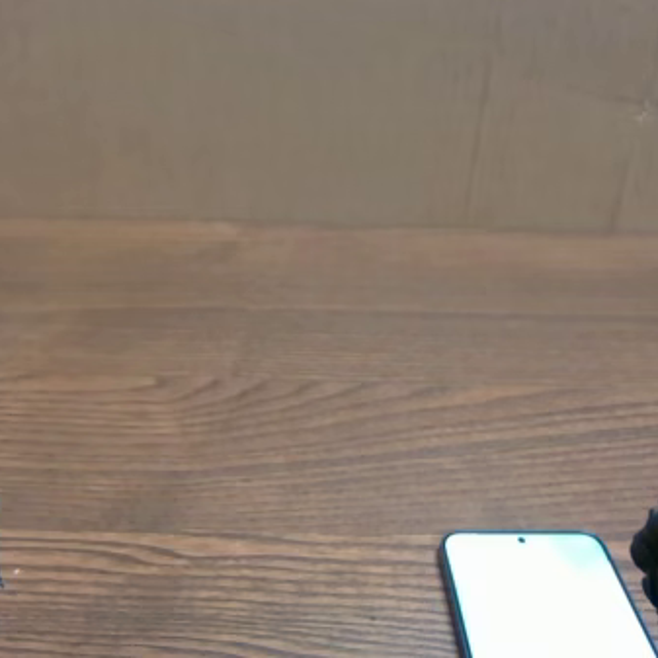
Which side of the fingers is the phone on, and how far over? Just about 102 mm right.
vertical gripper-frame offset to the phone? Should be 155 mm down.
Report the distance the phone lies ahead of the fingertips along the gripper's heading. The phone: 121 mm.
